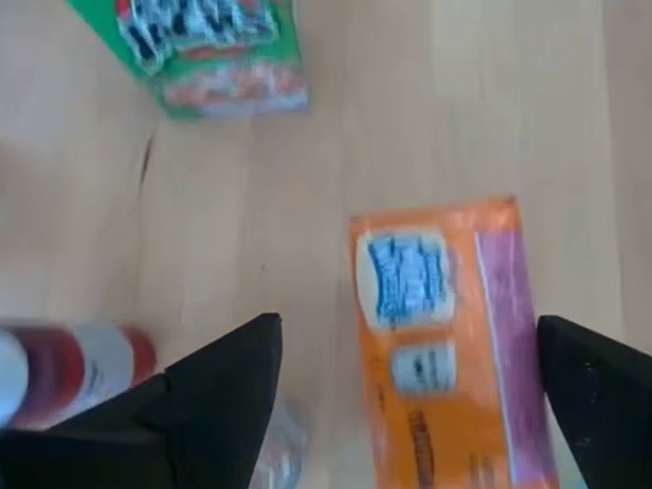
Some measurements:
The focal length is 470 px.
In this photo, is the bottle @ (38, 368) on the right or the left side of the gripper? left
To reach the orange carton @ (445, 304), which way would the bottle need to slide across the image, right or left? right
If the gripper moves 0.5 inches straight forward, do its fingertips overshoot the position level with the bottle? no
